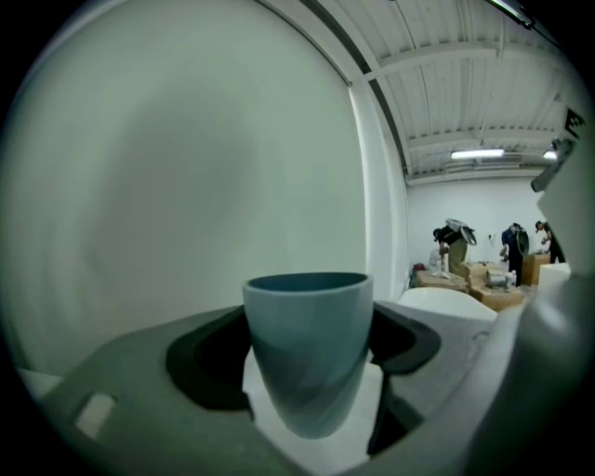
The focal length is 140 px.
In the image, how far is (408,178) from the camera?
3.042m

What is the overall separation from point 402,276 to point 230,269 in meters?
1.981

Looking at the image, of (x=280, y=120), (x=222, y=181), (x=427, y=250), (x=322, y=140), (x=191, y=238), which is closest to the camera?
(x=191, y=238)

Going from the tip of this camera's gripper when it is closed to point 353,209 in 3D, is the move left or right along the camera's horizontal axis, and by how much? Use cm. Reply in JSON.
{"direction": "right", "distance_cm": 25.3}

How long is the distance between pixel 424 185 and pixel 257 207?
461.0 centimetres

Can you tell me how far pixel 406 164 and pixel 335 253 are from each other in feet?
11.512

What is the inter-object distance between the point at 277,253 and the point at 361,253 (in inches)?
23.37

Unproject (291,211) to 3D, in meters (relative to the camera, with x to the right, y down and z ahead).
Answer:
(-0.029, -0.065, 0.359)

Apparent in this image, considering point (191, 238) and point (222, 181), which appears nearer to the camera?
point (191, 238)

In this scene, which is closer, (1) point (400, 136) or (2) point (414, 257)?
(1) point (400, 136)

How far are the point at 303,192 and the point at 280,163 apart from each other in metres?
0.107

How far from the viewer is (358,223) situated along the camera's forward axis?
737mm

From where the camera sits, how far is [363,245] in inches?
31.72

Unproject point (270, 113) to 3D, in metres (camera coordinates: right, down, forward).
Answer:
(-0.090, -0.340, 0.309)

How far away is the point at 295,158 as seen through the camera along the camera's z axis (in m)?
0.377

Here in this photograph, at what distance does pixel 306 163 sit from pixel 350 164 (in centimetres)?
40.9

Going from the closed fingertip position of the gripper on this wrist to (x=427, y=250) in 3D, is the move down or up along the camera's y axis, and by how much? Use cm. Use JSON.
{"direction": "down", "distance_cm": 32.5}

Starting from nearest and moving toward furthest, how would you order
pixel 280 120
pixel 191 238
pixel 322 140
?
pixel 191 238
pixel 280 120
pixel 322 140

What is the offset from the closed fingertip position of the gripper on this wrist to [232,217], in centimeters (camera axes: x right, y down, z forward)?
(-13.9, -9.0, 13.6)

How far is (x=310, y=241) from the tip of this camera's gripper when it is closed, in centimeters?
30.6

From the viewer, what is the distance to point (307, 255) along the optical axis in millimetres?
399

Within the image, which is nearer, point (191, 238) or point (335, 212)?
point (191, 238)

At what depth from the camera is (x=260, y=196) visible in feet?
0.960

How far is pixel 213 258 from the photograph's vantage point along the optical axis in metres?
0.216

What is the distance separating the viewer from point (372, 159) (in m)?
0.900

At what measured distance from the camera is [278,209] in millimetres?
328

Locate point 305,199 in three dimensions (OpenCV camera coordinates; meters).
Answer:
(0.008, -0.109, 0.403)
